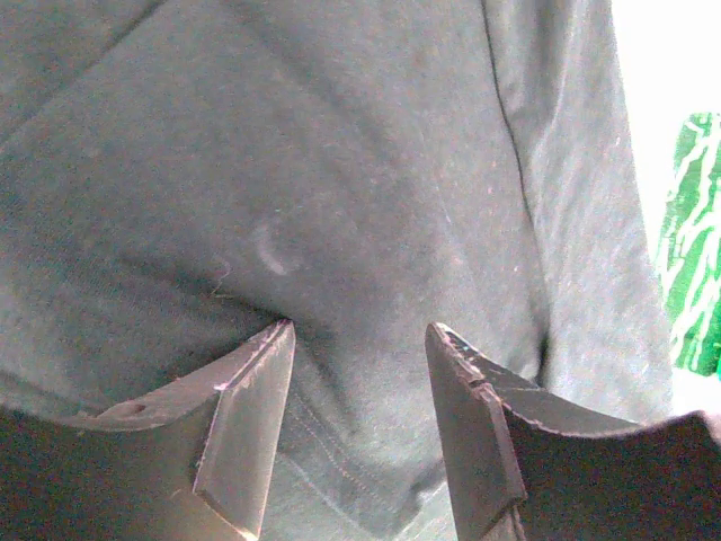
- gap between jaw tips and the black t-shirt at (337, 170)? (Unit: metres) Just the number.
= 0.054
